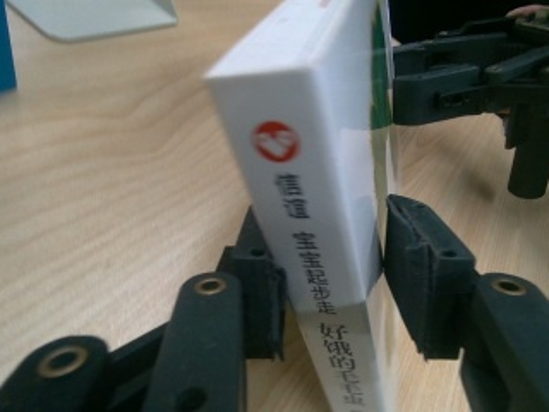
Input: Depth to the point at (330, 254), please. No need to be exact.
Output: 3 inches.
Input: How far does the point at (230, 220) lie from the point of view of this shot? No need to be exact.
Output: 7 inches.
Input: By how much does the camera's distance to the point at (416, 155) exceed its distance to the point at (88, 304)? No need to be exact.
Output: 6 inches.
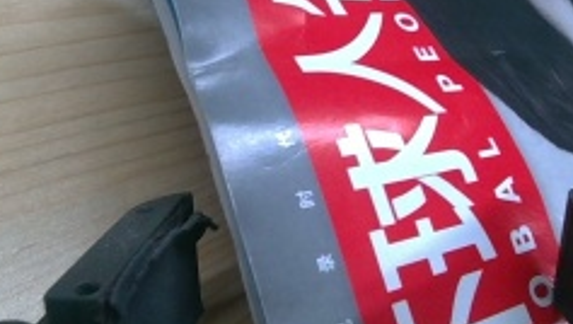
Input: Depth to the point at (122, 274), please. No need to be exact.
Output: 3 inches.
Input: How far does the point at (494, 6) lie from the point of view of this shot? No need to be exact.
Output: 6 inches.
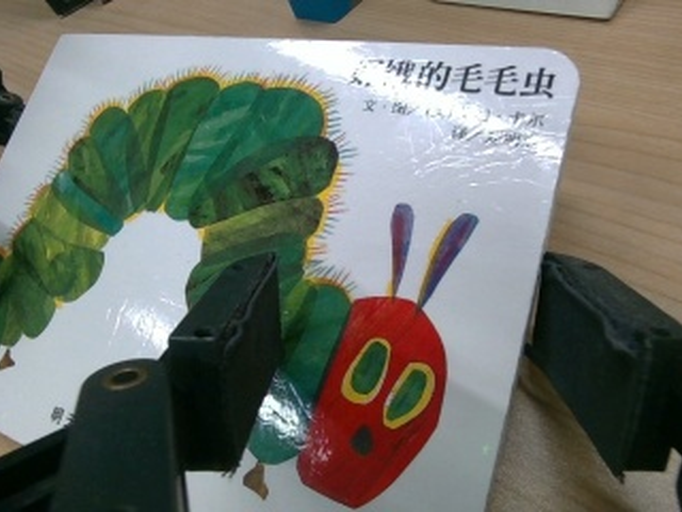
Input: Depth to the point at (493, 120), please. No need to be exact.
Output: 4 inches.
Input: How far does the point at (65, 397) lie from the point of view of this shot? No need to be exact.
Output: 5 inches.
